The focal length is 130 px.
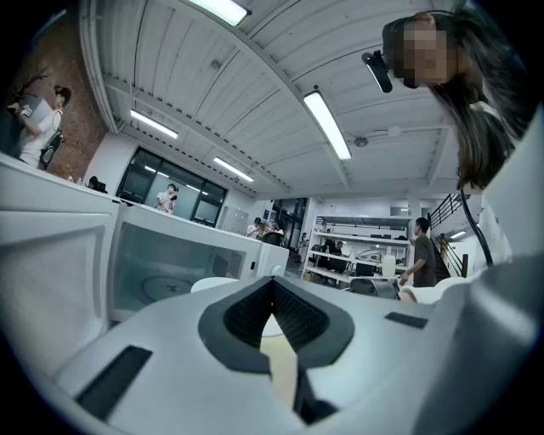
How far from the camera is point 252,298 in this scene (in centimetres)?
7.6

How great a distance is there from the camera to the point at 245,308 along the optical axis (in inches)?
2.71

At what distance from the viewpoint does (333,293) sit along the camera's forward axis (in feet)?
0.232

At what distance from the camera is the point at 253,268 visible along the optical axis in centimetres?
35.2

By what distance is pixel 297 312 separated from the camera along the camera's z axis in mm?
71

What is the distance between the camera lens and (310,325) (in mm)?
59

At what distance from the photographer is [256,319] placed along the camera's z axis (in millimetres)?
78

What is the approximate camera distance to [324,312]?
54mm
